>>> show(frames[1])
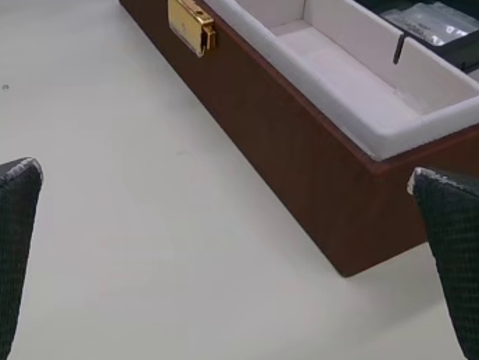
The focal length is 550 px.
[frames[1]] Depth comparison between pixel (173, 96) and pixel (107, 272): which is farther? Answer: Pixel (173, 96).
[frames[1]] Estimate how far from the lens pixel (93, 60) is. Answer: 0.277 metres.
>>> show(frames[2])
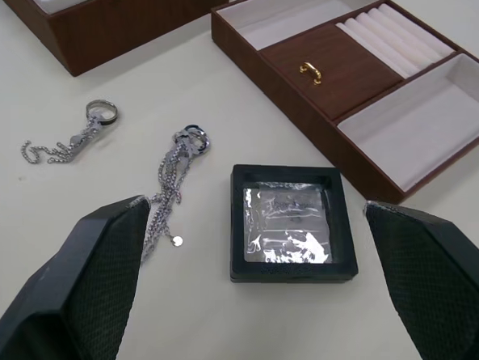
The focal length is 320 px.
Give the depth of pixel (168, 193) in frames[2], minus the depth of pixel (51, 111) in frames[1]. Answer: -0.039 metres.
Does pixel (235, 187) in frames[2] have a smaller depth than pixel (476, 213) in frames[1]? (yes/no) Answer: No.
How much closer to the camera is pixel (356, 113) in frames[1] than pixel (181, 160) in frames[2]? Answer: 0.053 metres.
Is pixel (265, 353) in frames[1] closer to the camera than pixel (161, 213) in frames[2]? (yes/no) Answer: Yes.
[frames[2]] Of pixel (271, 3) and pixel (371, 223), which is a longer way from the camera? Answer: Pixel (271, 3).
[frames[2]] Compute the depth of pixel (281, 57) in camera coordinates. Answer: 0.239 metres.
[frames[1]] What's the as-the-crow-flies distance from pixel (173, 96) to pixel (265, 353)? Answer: 0.133 metres.
